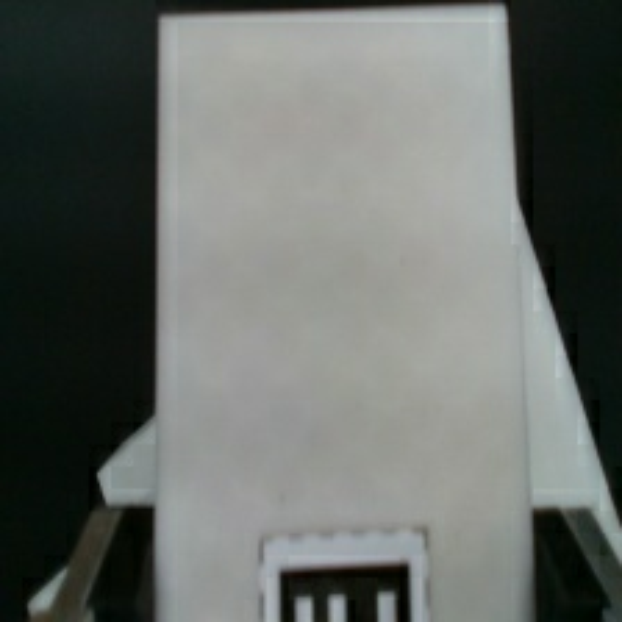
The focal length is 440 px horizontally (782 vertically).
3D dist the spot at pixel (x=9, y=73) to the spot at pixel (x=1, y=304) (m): 0.06
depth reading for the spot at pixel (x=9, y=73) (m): 0.21
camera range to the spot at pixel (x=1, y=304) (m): 0.21
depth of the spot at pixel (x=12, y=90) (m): 0.21
